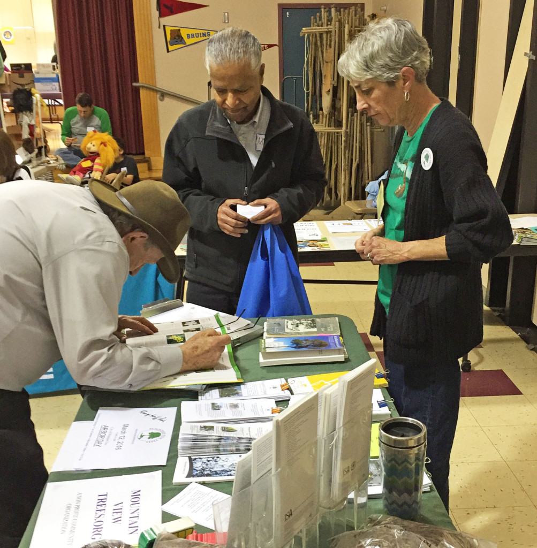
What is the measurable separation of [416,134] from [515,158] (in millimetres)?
2631

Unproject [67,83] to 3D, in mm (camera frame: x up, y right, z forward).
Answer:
(2734, -2891, 8617)

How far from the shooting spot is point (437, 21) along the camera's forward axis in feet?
17.4

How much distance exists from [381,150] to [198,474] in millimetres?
7001

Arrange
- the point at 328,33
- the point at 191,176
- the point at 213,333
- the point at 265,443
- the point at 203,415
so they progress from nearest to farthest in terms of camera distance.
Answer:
1. the point at 265,443
2. the point at 203,415
3. the point at 213,333
4. the point at 191,176
5. the point at 328,33

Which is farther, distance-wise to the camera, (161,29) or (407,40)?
(161,29)

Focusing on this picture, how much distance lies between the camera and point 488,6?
4.42 m

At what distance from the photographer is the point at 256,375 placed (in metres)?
1.75

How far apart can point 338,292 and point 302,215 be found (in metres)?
2.57

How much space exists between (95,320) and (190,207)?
955mm

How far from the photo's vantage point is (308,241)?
3.38m

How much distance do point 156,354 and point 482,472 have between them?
1.71m

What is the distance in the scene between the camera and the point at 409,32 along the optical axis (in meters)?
1.59

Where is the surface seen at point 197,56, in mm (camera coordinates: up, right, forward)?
(2944, -956, 8117)

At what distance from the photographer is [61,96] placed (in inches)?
452

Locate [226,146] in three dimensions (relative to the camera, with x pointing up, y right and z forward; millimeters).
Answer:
(481, -157, 2260)

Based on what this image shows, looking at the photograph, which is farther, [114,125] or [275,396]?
[114,125]

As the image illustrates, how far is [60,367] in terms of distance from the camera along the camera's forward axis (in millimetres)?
3227

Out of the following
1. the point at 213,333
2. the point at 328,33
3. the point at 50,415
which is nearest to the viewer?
the point at 213,333

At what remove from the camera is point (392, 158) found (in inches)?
72.8

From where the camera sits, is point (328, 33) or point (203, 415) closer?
point (203, 415)

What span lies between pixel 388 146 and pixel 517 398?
16.4 ft

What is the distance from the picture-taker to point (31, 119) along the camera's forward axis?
23.2 feet
